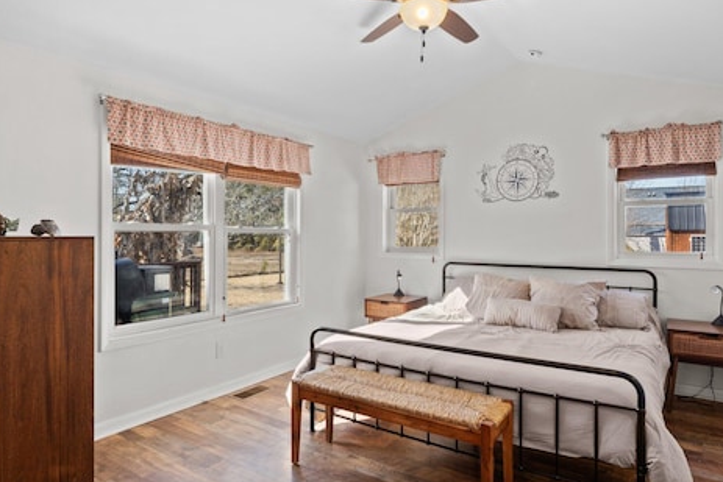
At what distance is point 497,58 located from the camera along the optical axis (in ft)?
14.0

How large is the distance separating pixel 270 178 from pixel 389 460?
2.62 meters

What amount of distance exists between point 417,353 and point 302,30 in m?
2.25

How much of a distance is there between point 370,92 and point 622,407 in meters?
3.32

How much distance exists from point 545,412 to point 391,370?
93 centimetres

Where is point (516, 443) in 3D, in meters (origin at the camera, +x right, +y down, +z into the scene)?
(0.81, 1.06, 2.47)

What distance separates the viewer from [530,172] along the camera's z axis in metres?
4.45

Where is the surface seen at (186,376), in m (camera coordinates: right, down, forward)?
(-1.35, 1.05, 3.78)

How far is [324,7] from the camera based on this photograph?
2.95m

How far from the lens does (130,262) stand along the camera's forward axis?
3.49 m

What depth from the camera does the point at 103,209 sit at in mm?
3246

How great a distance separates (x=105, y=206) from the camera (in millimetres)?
3251

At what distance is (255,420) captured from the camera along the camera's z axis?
3.46 meters

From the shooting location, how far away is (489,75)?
462cm

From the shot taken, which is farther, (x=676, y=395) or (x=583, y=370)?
(x=676, y=395)

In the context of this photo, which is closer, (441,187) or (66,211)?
(66,211)

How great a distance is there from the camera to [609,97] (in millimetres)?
4046

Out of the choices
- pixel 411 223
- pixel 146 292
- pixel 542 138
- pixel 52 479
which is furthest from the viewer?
pixel 411 223

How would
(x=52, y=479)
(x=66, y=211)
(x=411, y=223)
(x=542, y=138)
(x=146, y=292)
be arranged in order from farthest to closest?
(x=411, y=223) → (x=542, y=138) → (x=146, y=292) → (x=66, y=211) → (x=52, y=479)

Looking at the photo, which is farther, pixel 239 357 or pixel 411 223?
pixel 411 223

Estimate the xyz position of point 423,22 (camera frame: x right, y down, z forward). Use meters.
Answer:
(0.31, -1.09, 2.32)

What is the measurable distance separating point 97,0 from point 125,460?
2.60 meters

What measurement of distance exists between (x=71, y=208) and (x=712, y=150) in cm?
461
